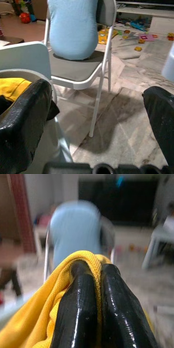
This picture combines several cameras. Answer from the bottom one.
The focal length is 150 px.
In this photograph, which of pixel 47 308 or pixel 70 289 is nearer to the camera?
pixel 70 289

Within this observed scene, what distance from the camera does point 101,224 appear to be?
893 mm

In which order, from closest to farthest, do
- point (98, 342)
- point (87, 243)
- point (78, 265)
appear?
point (98, 342) → point (78, 265) → point (87, 243)

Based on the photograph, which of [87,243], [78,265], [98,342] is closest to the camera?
[98,342]

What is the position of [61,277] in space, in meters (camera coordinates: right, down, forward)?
(-0.017, 0.012, 0.098)

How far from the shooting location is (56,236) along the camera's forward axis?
889mm

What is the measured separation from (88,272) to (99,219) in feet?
2.76

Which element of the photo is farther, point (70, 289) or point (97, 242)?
point (97, 242)

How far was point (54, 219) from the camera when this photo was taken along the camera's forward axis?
88.2 cm

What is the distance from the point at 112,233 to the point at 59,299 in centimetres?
86.0

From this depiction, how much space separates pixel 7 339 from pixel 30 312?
0.03 meters

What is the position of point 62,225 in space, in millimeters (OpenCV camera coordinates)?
(-146, -214, 878)

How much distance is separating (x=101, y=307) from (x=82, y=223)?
0.84 metres

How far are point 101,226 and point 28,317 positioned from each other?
0.86 meters

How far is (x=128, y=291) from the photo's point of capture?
6.7 centimetres

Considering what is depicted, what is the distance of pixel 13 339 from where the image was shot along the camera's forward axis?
0.357 feet

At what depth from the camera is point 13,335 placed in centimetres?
10.8

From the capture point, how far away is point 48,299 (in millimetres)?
99

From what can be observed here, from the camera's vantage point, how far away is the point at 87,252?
9.2 cm

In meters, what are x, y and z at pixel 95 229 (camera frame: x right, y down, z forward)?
(0.048, -0.187, 0.867)

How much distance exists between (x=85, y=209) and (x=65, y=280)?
83.0 cm

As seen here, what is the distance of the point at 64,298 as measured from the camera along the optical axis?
0.221ft

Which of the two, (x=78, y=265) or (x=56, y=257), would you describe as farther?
(x=56, y=257)
